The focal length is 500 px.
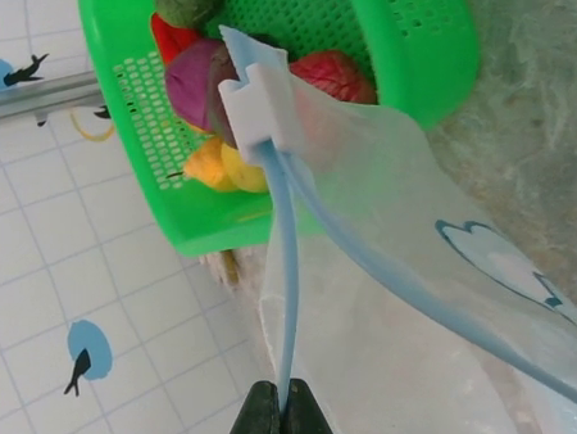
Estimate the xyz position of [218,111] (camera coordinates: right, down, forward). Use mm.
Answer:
(-50, -75, 354)

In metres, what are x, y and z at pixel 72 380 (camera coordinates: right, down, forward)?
(-0.288, 0.218, 0.652)

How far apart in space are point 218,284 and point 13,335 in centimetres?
28.9

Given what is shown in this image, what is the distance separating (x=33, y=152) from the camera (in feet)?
2.404

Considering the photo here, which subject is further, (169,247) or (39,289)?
(169,247)

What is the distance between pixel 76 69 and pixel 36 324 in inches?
14.98

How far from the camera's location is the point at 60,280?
688 millimetres

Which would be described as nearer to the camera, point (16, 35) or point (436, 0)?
point (436, 0)

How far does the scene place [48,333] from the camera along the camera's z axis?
65.9cm

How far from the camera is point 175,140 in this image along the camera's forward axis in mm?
498

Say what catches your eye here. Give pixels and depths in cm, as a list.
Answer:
- white slider (255, 105): 8.2 cm
- food (200, 81): 39.0 cm

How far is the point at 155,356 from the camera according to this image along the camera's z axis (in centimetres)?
70.2

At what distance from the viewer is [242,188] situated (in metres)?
0.432

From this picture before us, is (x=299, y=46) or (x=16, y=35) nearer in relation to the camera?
(x=299, y=46)

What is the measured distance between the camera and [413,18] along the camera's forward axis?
7.97 inches

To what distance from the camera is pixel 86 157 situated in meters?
0.761

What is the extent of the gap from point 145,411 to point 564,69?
0.641 metres

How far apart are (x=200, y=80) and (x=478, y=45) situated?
0.214 meters
